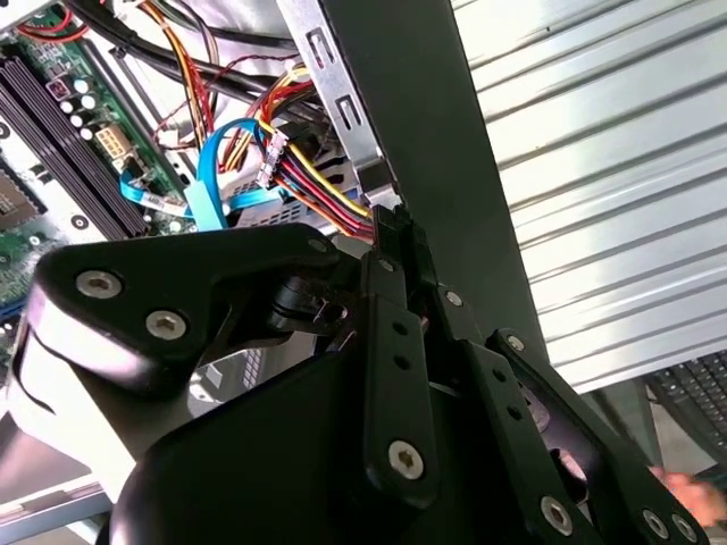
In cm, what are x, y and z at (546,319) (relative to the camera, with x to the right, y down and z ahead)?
(18.1, 4.8, 43.8)

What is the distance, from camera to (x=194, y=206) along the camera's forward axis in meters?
0.146

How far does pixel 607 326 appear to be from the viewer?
1.465 ft

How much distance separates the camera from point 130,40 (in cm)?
23.6

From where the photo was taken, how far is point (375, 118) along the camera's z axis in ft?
0.502

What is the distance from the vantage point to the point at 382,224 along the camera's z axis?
14.7 cm

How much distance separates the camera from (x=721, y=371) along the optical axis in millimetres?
590

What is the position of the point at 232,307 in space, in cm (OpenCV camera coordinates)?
(-2.9, 0.8, 10.1)

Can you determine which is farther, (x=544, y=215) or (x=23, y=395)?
(x=544, y=215)

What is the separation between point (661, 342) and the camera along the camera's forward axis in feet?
1.517

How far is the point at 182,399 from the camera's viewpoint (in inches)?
2.99

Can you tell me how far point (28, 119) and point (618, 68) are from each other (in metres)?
0.401

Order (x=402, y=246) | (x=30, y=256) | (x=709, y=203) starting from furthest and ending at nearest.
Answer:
1. (x=709, y=203)
2. (x=30, y=256)
3. (x=402, y=246)

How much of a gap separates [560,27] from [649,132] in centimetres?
11.3

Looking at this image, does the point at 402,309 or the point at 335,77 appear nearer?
the point at 402,309

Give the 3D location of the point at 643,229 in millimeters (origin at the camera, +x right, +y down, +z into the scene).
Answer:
(247, -36, 390)

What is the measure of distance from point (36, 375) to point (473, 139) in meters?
0.141

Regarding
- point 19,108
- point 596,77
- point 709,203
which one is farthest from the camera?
point 709,203

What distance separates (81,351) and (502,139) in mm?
330

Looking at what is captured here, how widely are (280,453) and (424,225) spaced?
126 millimetres

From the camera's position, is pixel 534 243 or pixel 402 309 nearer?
pixel 402 309

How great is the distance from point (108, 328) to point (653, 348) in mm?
531

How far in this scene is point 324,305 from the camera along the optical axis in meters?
0.113
